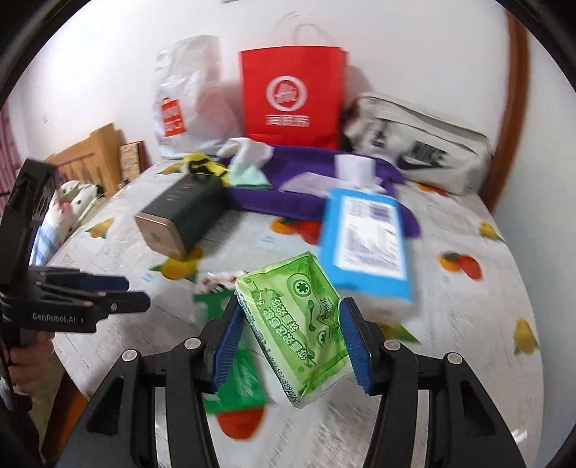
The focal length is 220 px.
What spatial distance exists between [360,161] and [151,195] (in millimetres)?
416

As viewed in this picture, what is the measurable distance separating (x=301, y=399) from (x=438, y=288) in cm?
23.2

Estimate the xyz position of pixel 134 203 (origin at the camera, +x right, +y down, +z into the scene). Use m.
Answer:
(-0.332, -0.087, 0.373)

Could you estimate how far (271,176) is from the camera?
419 mm

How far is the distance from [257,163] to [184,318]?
0.30m

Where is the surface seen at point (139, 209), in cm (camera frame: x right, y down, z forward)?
(-30.2, -7.0, 35.8)

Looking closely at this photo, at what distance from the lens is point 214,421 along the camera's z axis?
13.5cm

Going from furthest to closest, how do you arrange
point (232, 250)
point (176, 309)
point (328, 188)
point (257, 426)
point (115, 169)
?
point (115, 169) → point (328, 188) → point (232, 250) → point (176, 309) → point (257, 426)

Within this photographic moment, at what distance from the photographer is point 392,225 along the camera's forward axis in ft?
0.75

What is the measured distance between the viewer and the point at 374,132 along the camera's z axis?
16.38 inches

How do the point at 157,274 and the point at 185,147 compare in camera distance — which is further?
the point at 185,147

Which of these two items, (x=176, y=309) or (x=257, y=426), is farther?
(x=176, y=309)

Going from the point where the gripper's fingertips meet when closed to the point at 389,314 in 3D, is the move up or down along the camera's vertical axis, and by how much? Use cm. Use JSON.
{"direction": "down", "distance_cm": 2.8}

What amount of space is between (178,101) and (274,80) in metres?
0.23

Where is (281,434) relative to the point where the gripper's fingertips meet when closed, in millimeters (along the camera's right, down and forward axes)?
(-10, 118, 2)

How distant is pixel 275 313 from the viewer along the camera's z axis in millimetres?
101

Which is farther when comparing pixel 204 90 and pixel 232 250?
pixel 204 90

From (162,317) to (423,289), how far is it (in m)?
0.31

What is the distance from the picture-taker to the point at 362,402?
0.15 metres

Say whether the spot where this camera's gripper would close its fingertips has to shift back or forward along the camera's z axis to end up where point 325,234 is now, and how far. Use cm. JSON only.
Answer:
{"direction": "forward", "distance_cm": 9.1}

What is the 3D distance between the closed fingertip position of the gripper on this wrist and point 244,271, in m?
0.14

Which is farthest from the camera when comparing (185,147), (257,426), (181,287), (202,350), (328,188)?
(185,147)

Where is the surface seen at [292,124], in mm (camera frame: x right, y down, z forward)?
(-1, -274, 454)

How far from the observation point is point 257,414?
0.472 ft

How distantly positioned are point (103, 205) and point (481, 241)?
2.656ft

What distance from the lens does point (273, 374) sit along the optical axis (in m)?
0.17

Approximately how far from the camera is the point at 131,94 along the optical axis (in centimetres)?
55.6
